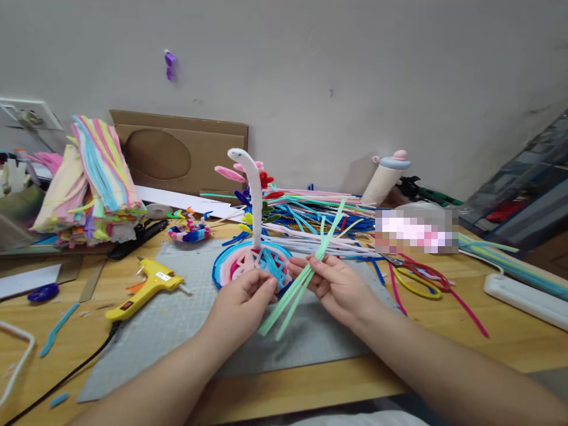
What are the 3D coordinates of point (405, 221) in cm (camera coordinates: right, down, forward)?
(31.5, 3.1, 49.5)

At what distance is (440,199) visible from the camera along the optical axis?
0.547 metres

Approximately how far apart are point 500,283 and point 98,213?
31.03 inches

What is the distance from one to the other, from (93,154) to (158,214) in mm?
210

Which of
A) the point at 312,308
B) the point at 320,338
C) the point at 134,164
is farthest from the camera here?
the point at 134,164

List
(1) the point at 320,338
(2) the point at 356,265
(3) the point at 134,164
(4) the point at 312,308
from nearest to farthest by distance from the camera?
(1) the point at 320,338 < (4) the point at 312,308 < (2) the point at 356,265 < (3) the point at 134,164

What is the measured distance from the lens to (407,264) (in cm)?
42.0

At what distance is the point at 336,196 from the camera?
1.909 ft

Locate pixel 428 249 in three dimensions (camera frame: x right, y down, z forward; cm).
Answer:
(35.3, 11.8, 46.9)

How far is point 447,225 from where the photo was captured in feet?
1.478

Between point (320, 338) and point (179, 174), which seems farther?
point (179, 174)

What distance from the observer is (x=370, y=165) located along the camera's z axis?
614 mm

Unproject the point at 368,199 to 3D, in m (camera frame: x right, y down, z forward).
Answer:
(0.286, -0.061, 0.642)

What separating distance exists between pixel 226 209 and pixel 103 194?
0.257m

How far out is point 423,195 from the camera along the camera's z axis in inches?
22.83

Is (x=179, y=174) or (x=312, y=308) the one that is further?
(x=179, y=174)

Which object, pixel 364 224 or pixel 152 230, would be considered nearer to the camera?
pixel 152 230

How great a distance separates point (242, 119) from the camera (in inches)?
22.28

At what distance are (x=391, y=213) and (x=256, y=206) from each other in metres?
0.391

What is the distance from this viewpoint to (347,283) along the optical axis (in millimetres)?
245

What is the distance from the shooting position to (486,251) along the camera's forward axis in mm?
441

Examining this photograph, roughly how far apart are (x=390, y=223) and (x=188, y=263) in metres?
0.513

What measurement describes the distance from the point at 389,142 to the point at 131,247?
0.786m
